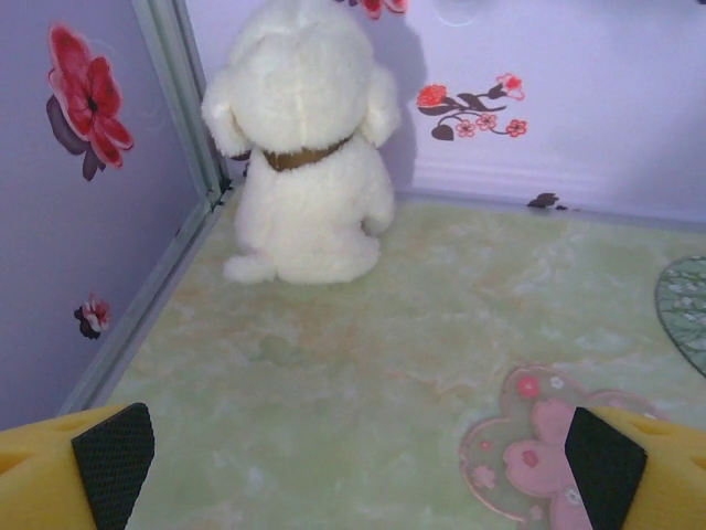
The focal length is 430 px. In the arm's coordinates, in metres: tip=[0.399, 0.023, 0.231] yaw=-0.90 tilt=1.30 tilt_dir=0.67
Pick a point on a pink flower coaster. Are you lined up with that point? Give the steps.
Pink flower coaster: pixel (530, 453)
Where the gripper would land if lowered vertically: below the image
Gap right in the image ≈ 0.117 m
Gap up in the image ≈ 0.075 m
Image right, in the arm's axes = (cos(yaw), sin(yaw)) = (cos(-0.90), sin(-0.90)) = (0.622, -0.783)
Image up, in the arm's axes = (-sin(yaw), cos(yaw)) = (0.783, 0.622)
Move = gap right × image right + gap up × image up = 0.117 × (0.622, -0.783) + 0.075 × (0.783, 0.622) = (0.131, -0.045) m
Goal = tip + move = (0.399, 0.023) + (0.131, -0.045) = (0.530, -0.022) m
Distance to move = √(0.131² + (-0.045)²) = 0.139 m
Lined up (within 0.02 m)? 0.139 ≥ 0.02, so no
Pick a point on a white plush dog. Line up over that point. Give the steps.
White plush dog: pixel (303, 144)
Where the gripper would land if lowered vertically: below the image
Gap right in the image ≈ -0.044 m
Gap up in the image ≈ 0.250 m
Image right, in the arm's axes = (cos(yaw), sin(yaw)) = (cos(-0.90), sin(-0.90)) = (0.622, -0.783)
Image up, in the arm's axes = (-sin(yaw), cos(yaw)) = (0.783, 0.622)
Move = gap right × image right + gap up × image up = -0.044 × (0.622, -0.783) + 0.250 × (0.783, 0.622) = (0.168, 0.190) m
Goal = tip + move = (0.399, 0.023) + (0.168, 0.190) = (0.567, 0.213) m
Distance to move = √(0.168² + 0.190²) = 0.254 m
Lined up before the move (within 0.02 m)? 0.254 ≥ 0.02, so no
